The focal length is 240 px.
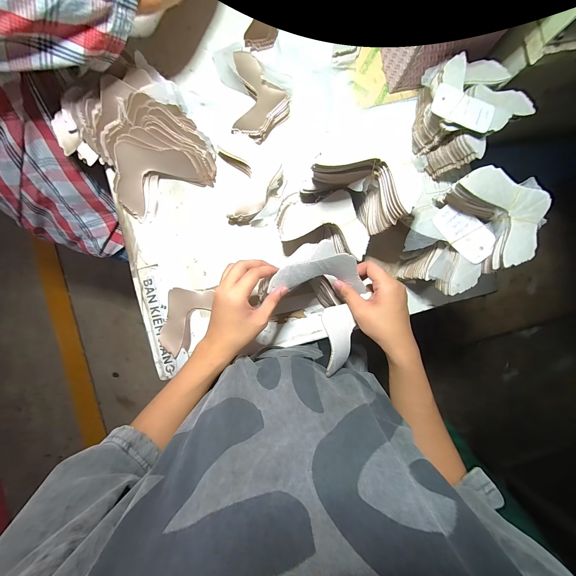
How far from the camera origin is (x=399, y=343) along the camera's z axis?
321 millimetres

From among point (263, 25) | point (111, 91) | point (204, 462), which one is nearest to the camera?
point (204, 462)

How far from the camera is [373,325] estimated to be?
1.093 feet

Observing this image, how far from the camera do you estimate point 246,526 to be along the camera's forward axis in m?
0.175

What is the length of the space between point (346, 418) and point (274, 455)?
91 mm

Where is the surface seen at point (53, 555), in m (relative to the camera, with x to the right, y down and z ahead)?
(-0.186, 0.211, 0.193)

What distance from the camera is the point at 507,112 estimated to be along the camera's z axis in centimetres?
41.7

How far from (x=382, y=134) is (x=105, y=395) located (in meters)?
1.726

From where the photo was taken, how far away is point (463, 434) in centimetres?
144.3

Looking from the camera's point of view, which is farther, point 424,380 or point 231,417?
point 424,380

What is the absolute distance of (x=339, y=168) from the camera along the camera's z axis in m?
0.336

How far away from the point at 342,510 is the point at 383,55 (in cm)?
74.6

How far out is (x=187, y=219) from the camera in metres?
0.483

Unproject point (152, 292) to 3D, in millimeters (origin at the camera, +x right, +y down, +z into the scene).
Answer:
(-263, 8, 473)

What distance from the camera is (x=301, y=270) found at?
354 mm

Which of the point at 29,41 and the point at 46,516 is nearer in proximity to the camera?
the point at 46,516

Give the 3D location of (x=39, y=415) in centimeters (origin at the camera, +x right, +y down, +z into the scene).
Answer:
(-144.1, 74.0, 141.5)

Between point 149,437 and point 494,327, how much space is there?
1.755 meters

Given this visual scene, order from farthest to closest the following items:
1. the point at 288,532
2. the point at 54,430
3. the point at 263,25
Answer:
the point at 54,430 > the point at 263,25 > the point at 288,532

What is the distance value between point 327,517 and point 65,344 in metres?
1.662

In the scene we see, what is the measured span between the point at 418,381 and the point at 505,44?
616mm

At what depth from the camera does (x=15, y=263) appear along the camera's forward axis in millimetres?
1332

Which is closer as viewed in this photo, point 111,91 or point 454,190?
point 454,190
